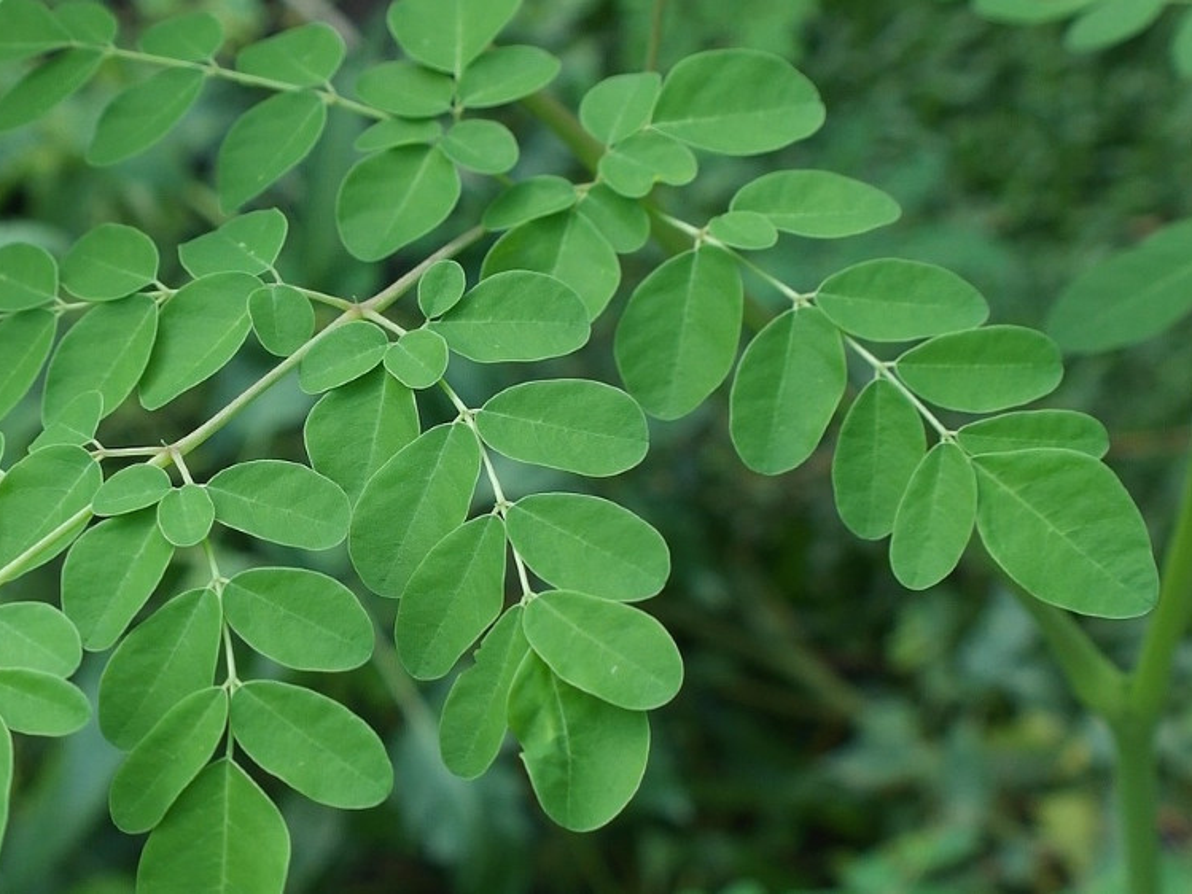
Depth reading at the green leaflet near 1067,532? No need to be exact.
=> 0.20 m
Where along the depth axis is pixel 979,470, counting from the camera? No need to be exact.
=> 0.21 m
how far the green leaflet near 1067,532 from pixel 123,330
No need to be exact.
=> 0.10 m
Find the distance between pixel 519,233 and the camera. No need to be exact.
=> 0.22 m
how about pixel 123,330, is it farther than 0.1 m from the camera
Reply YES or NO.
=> YES
